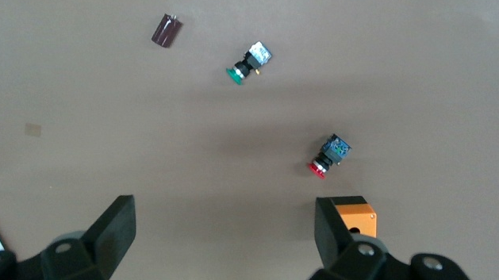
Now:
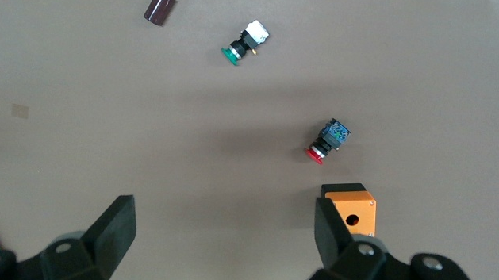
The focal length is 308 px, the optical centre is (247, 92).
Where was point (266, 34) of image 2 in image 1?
[268, 55]
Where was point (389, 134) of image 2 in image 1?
[389, 148]
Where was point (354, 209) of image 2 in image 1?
[355, 221]
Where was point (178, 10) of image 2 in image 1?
[184, 32]
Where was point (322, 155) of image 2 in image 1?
[324, 170]
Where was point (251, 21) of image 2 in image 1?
[254, 42]
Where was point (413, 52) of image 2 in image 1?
[410, 70]
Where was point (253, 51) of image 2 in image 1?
[256, 71]
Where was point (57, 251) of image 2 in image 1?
on the gripper
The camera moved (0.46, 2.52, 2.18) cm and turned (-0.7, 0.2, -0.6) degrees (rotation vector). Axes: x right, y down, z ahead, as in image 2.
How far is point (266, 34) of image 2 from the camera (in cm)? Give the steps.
In image 1: (268, 55)
Lens distortion: small
Without the rotation = (268, 55) rotated by (0.7, -0.2, 0.6) degrees = (267, 51)
Disparity in y = 51 − 34 = 17 px
Pixels from centre = 51 − 92 = -41 px
Depth = (focal length × move down − pixels from centre × move ahead) / disparity = (308 × 2.52 − (-41) × 2.18) / 17 = (776.16 − (-89.38)) / 17 = 865.54 / 17 = 50.9 cm
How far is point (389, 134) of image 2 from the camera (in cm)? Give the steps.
In image 1: (389, 148)
Lens distortion: small
Without the rotation = (389, 148) rotated by (0.7, -0.2, 0.6) degrees = (387, 146)
Disparity in y = 146 − 134 = 12 px
Pixels from centre = 146 − 92 = 54 px
Depth = (focal length × move down − pixels from centre × move ahead) / disparity = (308 × 2.52 − 54 × 2.18) / 12 = (776.16 − 117.72) / 12 = 658.44 / 12 = 54.9 cm
